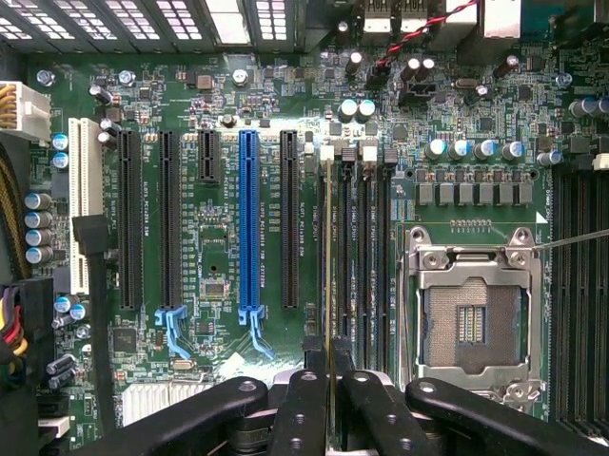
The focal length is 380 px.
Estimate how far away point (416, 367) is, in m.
0.194
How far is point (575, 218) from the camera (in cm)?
19.6
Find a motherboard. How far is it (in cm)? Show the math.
Pixel: (288, 199)
Opposite edges: (33, 251), (551, 235)
Apparent size = √((551 − 33)² + (251 − 235)²) = 518 px
True size ≈ 26.8 cm
Depth = focal length × true size / apparent size = 380 × 26.8 / 518 = 19.7 cm
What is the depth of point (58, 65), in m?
0.191
